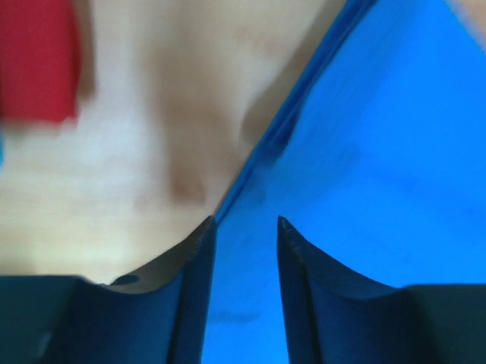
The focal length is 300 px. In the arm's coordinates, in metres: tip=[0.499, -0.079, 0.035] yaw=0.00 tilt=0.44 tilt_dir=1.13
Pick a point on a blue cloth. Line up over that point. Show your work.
Blue cloth: pixel (370, 155)
Going straight down, the gripper lands at: (239, 206)
Offset right in the picture ≈ 0.075 m
Offset up in the picture ≈ 0.025 m
Picture right, in the arm's axes = (cos(yaw), sin(yaw)) = (cos(0.00), sin(0.00)) = (1.000, 0.000)
Picture up, in the arm's axes = (-sin(yaw), cos(yaw)) = (0.000, 1.000)
Move = offset right · picture right + offset up · picture up = 0.075 · (1.000, 0.000) + 0.025 · (0.000, 1.000) = (0.075, 0.025) m
New position = tip + move = (0.499, -0.079) + (0.075, 0.025) = (0.574, -0.054) m
Length of the move = √(0.075² + 0.025²) = 0.079 m
Lined up before the move (within 0.02 m)? 0.079 ≥ 0.02, so no
